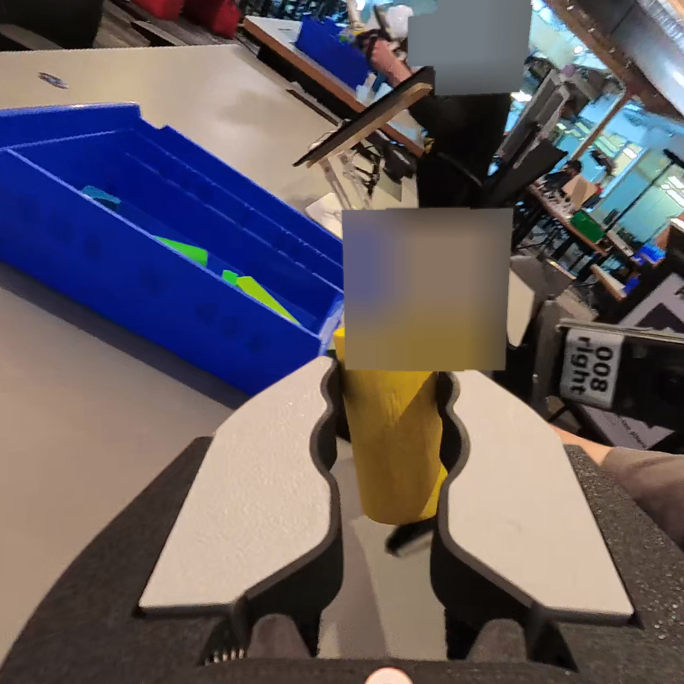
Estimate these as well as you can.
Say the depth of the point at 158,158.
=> Estimated at 20.9 inches.
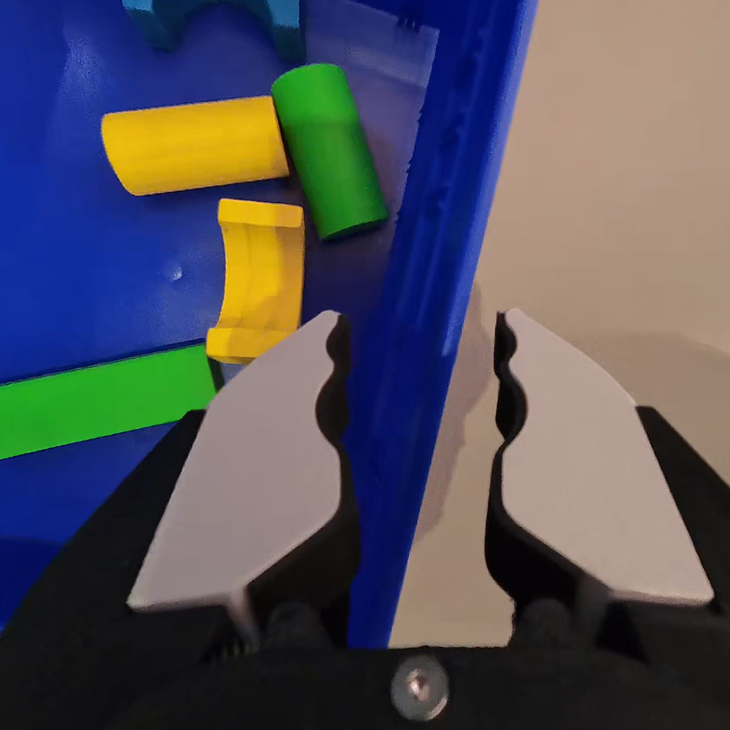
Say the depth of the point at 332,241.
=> Estimated at 8.8 inches.
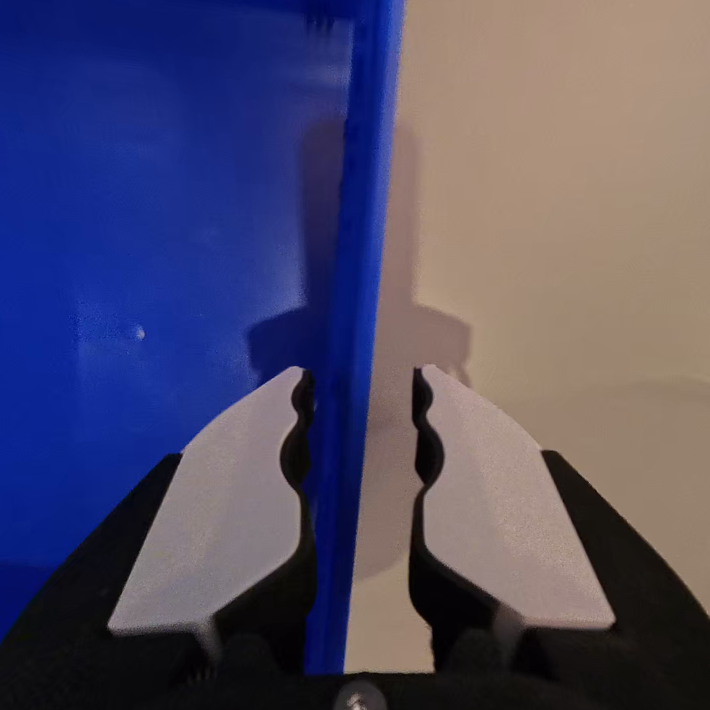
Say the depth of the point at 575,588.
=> Estimated at 2.5 inches.
